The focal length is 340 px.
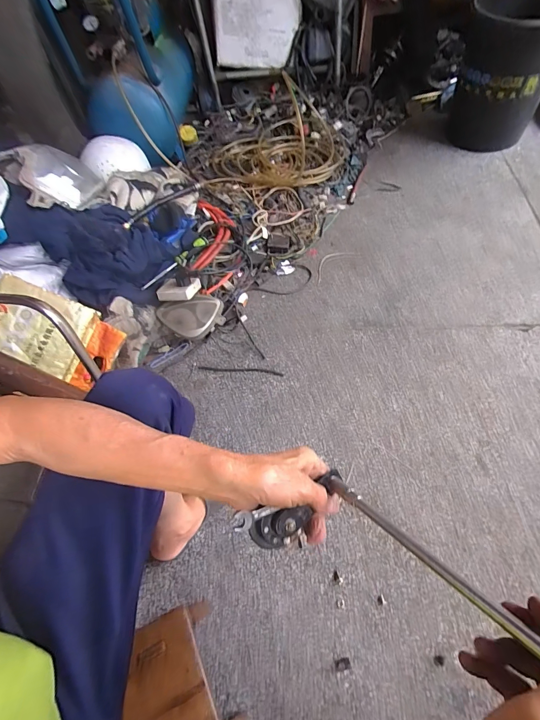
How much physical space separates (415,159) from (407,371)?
3.003 ft

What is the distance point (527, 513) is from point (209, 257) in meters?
0.955

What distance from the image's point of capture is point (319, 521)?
349mm

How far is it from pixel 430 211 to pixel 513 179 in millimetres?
346

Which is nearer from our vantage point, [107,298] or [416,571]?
[416,571]

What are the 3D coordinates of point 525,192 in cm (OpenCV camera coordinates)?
(85.5, -55.7, 113.4)

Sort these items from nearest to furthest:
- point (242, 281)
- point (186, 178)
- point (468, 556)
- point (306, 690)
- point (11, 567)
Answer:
point (11, 567), point (306, 690), point (468, 556), point (242, 281), point (186, 178)

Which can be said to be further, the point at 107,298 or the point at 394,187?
the point at 394,187

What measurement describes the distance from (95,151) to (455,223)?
1146mm

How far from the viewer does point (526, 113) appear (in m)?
1.156

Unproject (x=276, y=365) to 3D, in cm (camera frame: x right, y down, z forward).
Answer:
(1.9, 1.6, 88.0)

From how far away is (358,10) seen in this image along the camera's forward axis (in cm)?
128.9

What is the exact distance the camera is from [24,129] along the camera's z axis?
4.590ft

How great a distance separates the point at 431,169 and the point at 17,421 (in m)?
1.428

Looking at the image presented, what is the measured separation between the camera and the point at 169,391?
39.5cm

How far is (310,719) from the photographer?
1.741 ft

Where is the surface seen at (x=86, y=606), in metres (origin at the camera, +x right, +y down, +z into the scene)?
(-0.190, 0.257, 0.353)

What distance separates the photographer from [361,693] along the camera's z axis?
53.7 cm

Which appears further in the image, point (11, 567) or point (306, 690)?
point (306, 690)

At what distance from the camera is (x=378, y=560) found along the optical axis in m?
0.626

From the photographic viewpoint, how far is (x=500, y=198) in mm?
1116

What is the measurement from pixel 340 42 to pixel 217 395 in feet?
4.572

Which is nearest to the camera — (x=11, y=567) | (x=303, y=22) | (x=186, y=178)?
(x=11, y=567)
